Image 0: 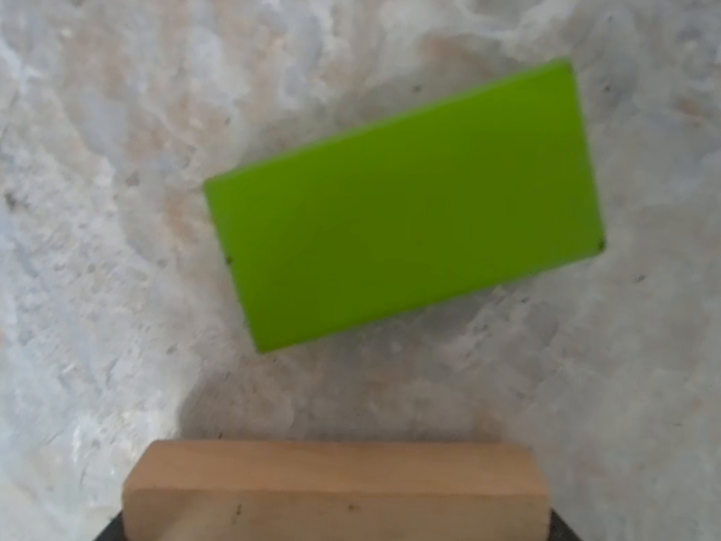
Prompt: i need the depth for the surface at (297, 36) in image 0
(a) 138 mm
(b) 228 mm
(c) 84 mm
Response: (c)

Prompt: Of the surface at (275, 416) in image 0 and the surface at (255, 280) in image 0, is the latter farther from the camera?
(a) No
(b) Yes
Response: (a)

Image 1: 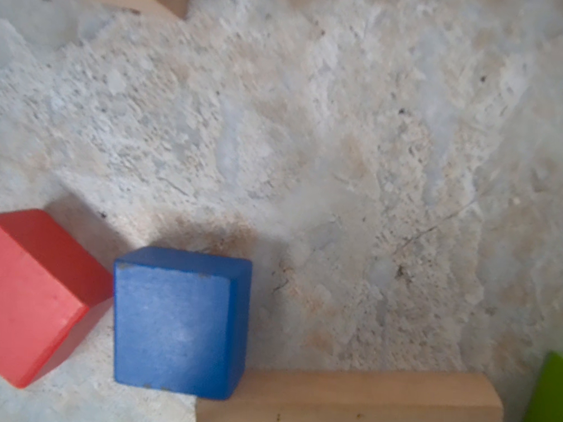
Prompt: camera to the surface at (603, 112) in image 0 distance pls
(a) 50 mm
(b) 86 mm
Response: (b)

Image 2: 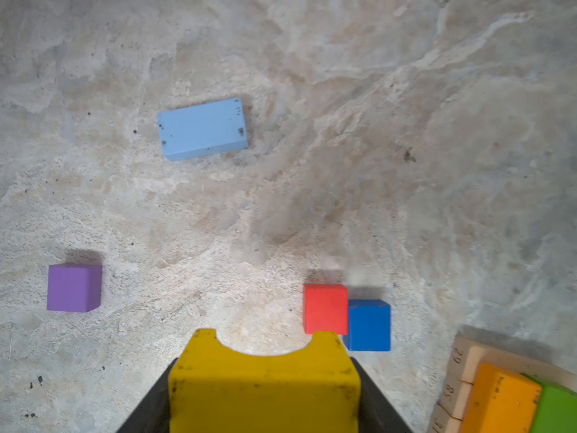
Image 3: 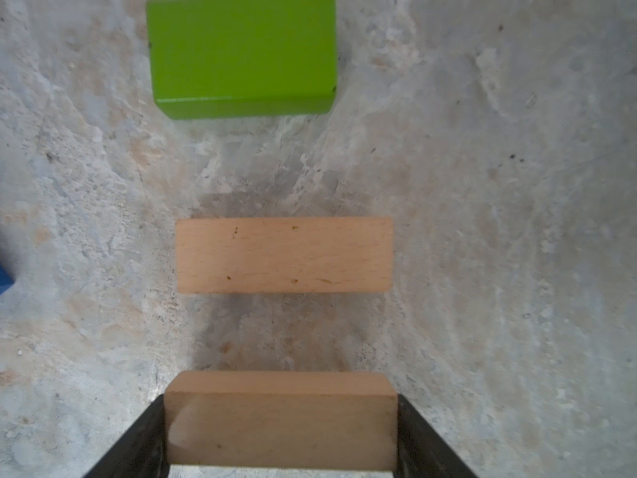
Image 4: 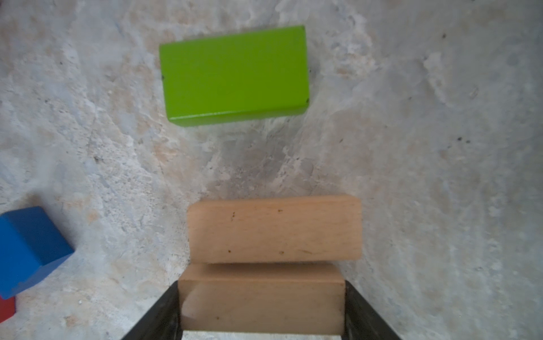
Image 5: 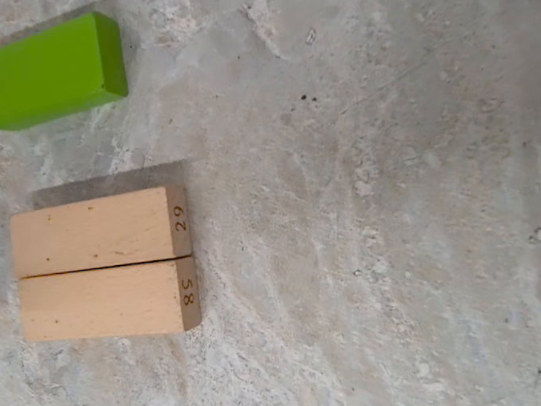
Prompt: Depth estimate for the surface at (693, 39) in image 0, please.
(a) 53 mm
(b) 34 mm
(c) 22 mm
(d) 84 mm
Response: (d)

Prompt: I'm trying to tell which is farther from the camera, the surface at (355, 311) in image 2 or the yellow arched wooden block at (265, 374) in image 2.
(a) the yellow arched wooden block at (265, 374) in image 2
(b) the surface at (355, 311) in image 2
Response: (b)

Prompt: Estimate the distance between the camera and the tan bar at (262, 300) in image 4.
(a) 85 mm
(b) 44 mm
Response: (a)

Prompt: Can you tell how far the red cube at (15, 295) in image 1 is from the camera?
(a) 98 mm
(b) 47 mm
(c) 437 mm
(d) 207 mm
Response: (a)

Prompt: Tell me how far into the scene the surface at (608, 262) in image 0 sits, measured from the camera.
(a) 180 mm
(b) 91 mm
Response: (b)

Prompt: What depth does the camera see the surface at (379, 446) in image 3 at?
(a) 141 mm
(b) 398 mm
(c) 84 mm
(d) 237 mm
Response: (c)

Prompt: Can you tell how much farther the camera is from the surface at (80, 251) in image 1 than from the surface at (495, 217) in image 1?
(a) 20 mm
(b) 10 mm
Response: (a)

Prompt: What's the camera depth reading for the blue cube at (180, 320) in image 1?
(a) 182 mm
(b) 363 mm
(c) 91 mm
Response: (c)

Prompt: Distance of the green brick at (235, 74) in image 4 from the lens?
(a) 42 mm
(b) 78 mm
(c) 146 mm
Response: (b)

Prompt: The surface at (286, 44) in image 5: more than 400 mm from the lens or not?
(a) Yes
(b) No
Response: (b)

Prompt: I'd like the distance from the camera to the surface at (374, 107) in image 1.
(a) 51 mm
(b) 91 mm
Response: (b)

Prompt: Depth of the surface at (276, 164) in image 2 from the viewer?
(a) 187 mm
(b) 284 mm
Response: (a)

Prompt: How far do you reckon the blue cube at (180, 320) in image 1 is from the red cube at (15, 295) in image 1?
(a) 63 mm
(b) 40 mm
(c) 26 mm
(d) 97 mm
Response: (b)

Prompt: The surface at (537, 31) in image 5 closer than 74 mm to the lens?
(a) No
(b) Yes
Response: (a)

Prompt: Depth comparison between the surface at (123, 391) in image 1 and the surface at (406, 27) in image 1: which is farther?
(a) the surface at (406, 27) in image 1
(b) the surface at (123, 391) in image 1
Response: (b)

